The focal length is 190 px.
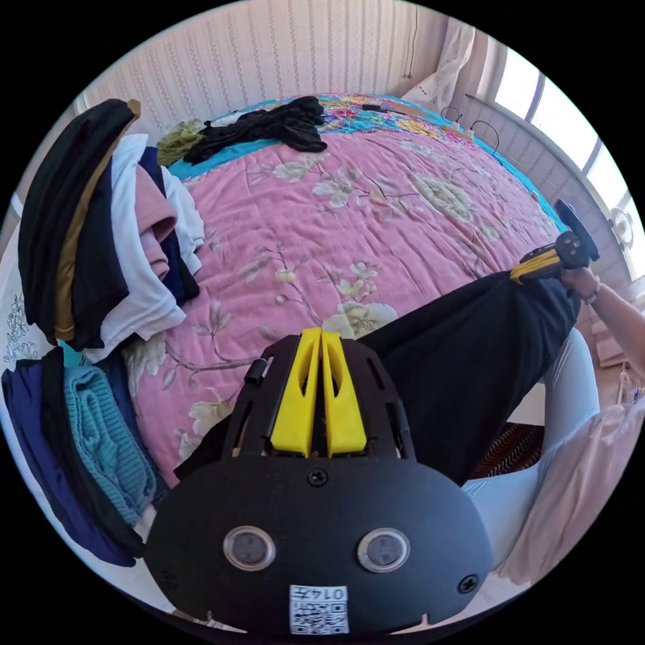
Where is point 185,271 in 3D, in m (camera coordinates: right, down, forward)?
(-0.242, -0.103, 0.269)

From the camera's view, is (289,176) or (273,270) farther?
(289,176)

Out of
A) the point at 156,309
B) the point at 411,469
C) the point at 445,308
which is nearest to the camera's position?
the point at 411,469

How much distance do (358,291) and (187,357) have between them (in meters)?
0.295

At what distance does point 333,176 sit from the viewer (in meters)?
0.376

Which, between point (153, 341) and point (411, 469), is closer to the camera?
point (411, 469)

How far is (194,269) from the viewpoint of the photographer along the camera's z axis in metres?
0.295

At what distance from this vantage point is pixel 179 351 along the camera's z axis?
0.869 ft

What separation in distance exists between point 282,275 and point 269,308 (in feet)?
0.197

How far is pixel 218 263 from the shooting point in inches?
12.07

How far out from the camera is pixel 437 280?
0.291 metres

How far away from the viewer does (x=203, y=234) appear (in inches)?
12.76

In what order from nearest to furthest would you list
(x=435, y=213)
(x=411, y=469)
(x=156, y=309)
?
(x=411, y=469)
(x=156, y=309)
(x=435, y=213)

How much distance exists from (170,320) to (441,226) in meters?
0.549

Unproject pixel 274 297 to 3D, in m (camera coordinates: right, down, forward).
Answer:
(-0.075, -0.049, 0.279)

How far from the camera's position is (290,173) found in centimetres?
38.2

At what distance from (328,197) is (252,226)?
17.4 centimetres

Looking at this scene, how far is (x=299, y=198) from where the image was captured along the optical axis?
350mm

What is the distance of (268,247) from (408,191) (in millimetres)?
368

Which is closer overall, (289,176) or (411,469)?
(411,469)

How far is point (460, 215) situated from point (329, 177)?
33.9cm

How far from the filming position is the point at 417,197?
0.359 metres

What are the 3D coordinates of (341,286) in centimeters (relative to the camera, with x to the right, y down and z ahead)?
(2.8, -6.6, 28.4)
